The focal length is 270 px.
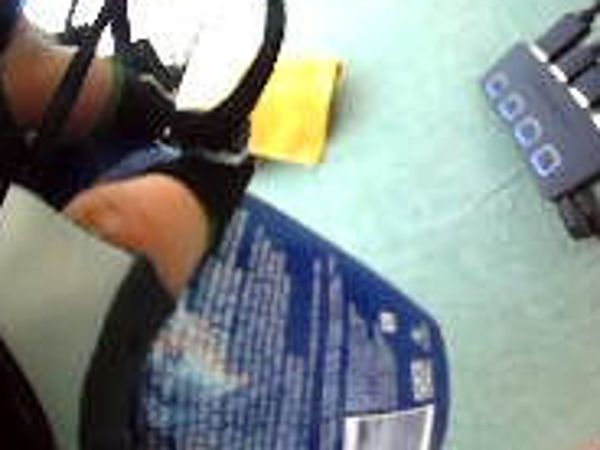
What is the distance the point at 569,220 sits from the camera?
74mm

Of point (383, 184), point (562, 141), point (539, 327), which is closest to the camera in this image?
point (562, 141)

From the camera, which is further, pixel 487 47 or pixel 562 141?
pixel 487 47

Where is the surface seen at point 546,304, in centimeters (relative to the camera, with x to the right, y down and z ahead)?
(13.4, 5.3, 10.3)

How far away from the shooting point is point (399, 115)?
16.9 cm

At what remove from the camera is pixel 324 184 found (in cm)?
21.4

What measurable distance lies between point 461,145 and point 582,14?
11.5 centimetres

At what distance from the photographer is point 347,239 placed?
19.8 cm

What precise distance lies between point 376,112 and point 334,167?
5.4 cm

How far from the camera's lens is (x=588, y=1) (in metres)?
0.06

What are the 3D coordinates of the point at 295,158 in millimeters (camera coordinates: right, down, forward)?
(-5, -55, 221)

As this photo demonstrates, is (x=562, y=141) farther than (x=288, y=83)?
No

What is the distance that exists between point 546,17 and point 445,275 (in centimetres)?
20.1

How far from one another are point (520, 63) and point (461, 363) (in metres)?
0.19

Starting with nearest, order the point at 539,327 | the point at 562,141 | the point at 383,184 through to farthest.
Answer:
the point at 562,141 → the point at 539,327 → the point at 383,184

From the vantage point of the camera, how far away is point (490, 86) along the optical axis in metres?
0.11

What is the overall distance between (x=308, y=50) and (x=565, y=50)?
0.776 ft

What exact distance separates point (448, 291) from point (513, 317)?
4.5 cm

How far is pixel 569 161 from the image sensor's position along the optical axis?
6.9cm

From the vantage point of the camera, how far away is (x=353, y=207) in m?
0.19

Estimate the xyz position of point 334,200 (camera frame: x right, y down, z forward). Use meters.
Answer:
(0.026, -0.019, 0.206)

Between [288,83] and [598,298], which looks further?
[288,83]

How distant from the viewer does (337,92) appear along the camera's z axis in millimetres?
210
